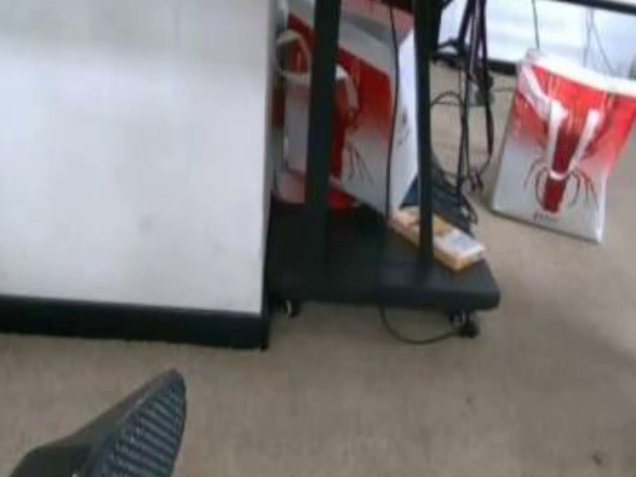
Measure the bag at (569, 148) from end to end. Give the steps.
True span ≈ 26.5 cm
Edge pixels: (507, 129), (616, 162)
Span in pixels = √((616 − 507)² + (162 − 129)²) = 114 px
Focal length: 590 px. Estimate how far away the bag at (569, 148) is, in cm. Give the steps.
Depth = focal length × true span ÷ span in pixels = 590 × 26.5 ÷ 114 = 137.1 cm
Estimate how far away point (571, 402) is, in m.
0.98
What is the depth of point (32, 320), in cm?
87.5
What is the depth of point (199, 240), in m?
0.87
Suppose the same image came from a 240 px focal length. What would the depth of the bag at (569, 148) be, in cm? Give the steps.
Depth = focal length × true span ÷ span in pixels = 240 × 26.5 ÷ 114 = 55.8 cm
